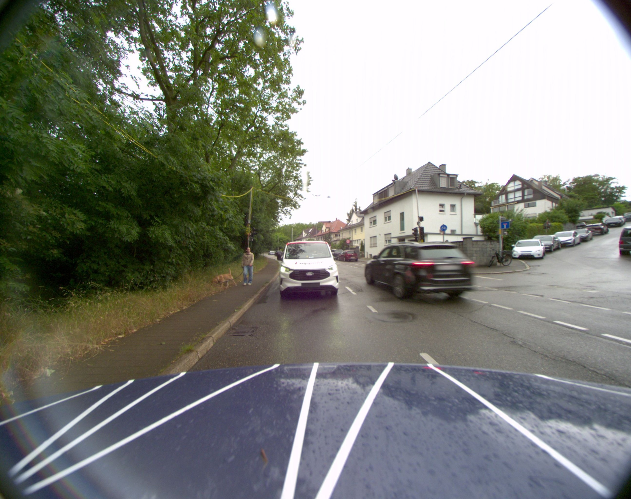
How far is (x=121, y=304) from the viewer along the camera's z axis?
502 cm

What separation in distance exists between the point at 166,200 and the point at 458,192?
26.9m

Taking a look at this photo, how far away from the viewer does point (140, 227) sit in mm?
6347

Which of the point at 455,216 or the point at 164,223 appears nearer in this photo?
the point at 164,223

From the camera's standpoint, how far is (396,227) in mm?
27079

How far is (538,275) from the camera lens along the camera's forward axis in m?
11.2

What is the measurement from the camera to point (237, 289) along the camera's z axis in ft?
29.3

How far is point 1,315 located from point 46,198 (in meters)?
2.41

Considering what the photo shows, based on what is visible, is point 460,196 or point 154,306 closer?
point 154,306

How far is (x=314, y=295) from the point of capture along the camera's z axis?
8.09 meters

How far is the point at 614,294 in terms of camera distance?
22.7 feet

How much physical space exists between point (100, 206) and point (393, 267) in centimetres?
777

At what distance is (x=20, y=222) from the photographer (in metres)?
2.95

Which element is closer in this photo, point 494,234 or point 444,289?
point 444,289

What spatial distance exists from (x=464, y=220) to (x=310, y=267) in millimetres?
25067

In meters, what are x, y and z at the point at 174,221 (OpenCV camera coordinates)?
(-4.06, -0.88, 6.33)

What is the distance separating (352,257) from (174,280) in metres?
22.0

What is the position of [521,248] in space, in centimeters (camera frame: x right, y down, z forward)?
(1652, -29, 1785)

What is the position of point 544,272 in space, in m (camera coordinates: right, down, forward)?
(12.43, 1.13, 12.09)

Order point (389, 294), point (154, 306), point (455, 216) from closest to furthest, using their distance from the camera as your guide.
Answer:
point (154, 306) < point (389, 294) < point (455, 216)

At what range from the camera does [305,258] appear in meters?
8.05

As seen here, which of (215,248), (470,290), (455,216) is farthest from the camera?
(455,216)

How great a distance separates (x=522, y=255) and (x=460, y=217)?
884 centimetres
